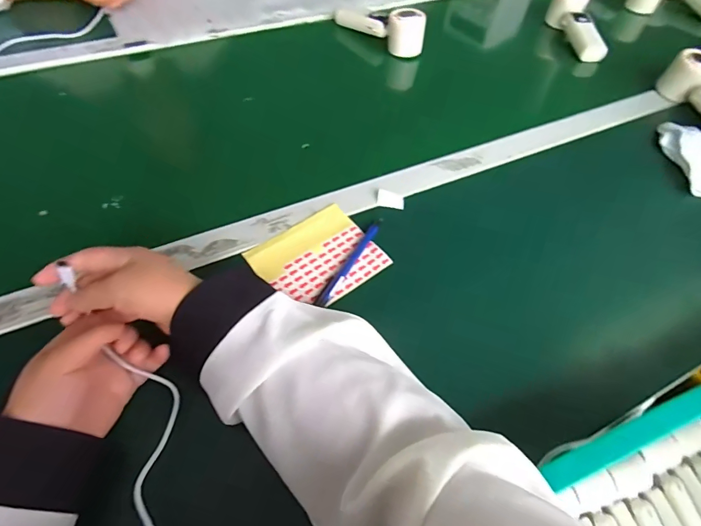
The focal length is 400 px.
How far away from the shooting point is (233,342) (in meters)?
0.29

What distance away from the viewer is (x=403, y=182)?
0.48 meters

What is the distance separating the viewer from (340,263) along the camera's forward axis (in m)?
0.42

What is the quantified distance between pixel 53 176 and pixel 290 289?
3.374 feet

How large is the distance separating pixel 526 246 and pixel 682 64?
433mm

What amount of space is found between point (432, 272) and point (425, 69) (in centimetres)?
81.3

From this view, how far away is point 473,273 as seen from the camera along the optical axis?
46.0 centimetres

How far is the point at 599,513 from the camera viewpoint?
515 millimetres

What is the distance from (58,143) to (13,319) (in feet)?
2.96

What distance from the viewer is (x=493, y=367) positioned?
43.1 cm

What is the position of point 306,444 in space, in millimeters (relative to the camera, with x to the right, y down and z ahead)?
(-30, 124, 275)

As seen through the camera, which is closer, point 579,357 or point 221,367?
point 221,367

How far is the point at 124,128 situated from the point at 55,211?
12.35 inches

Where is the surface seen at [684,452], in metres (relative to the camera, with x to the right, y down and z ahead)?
(0.455, 0.258, 0.549)

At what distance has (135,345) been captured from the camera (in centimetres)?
32.2

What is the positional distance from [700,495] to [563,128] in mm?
522

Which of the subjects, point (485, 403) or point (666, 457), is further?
point (666, 457)

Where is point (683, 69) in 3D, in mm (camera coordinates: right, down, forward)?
(492, -285, 595)

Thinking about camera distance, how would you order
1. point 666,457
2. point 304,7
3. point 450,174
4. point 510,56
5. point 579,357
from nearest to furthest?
point 579,357, point 450,174, point 666,457, point 304,7, point 510,56

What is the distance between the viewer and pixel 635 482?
0.53 m

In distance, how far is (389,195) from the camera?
1.542ft

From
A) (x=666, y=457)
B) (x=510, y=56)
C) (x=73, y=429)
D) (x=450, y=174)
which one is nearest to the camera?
(x=73, y=429)

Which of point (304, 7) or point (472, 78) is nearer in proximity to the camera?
point (304, 7)
